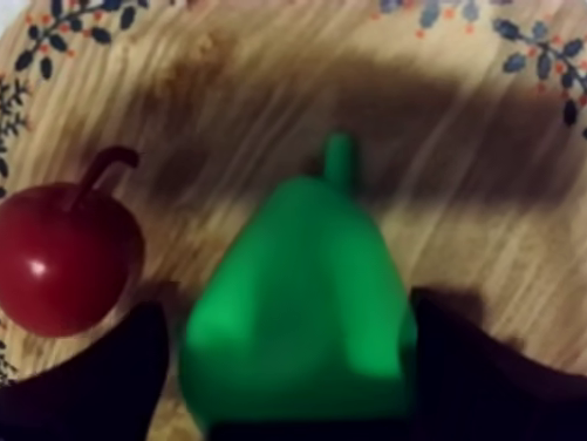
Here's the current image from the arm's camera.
Between pixel (94, 81) and the small red fruit at (63, 272), which is nearer the lens?
small red fruit at (63, 272)
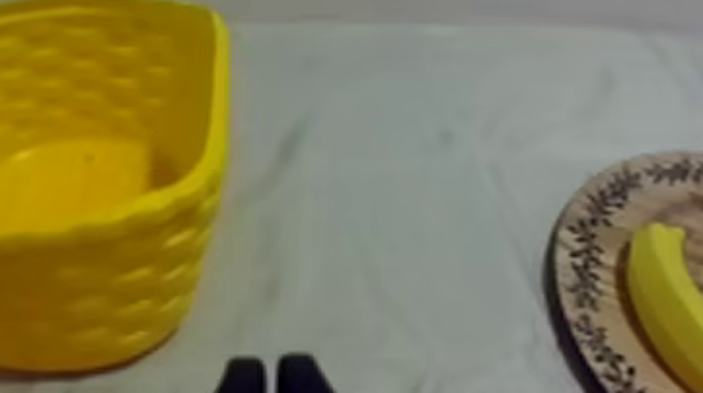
Between pixel (121, 6) and pixel (386, 32), which is nearer the lens?
pixel (121, 6)
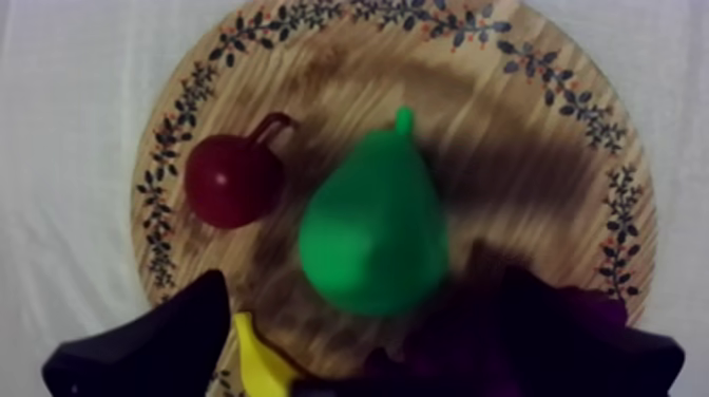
Between the small red fruit at (232, 182) and the pear at (375, 238), which is nearer the lens?
pear
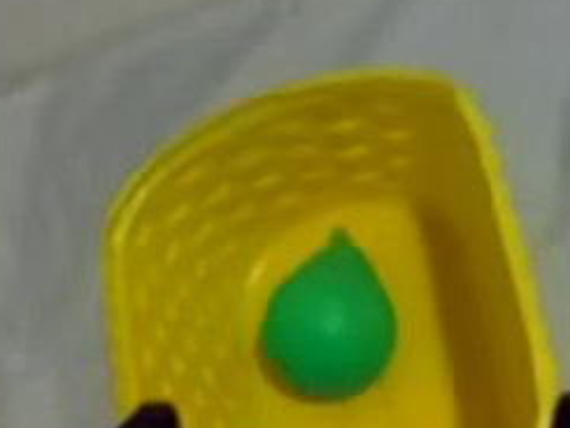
Between pixel (489, 215) and pixel (47, 254), which is nearer the lens?
pixel (489, 215)
